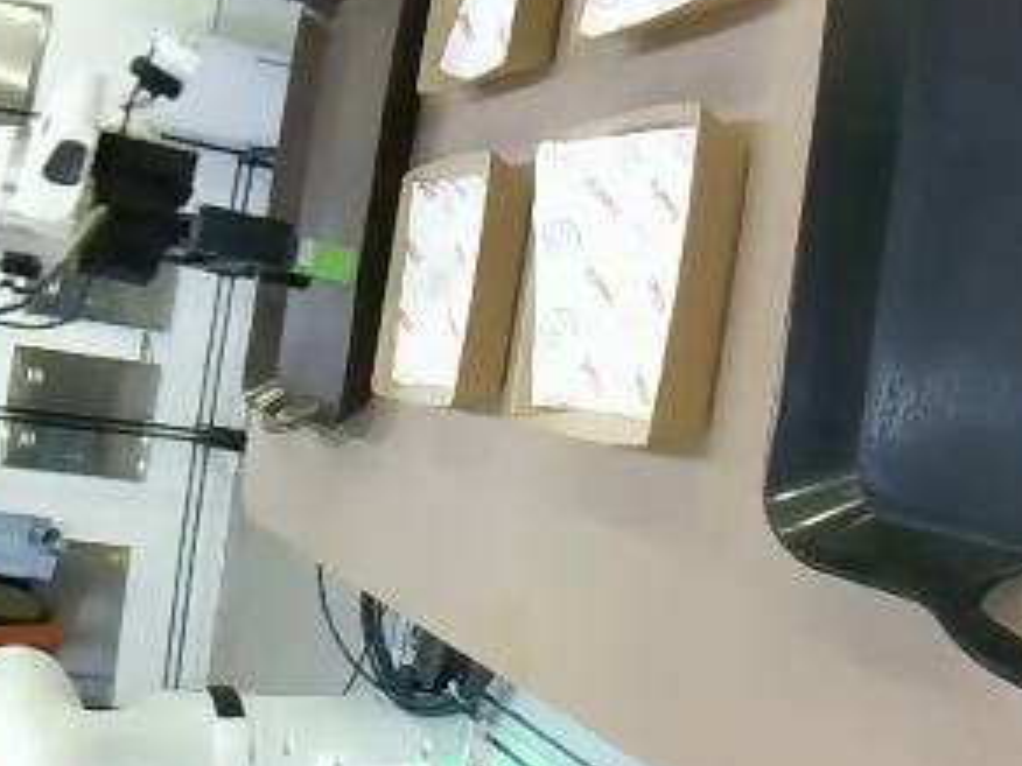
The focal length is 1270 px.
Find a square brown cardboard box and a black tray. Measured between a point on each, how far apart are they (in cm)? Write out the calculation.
Square brown cardboard box: pixel (481, 369), depth: about 70.1 cm
Black tray: pixel (358, 54), depth: about 93.6 cm
Gap in the image plane: about 28.8 cm
Depth gap = 93.6 - 70.1 = 23.5 cm
Distance = sqrt(gap in the image plane^2 + depth gap^2) = sqrt(28.8^2 + 23.5^2) = 37.2 cm
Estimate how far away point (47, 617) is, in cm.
397.1
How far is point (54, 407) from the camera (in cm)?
398.8
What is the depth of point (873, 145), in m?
0.421
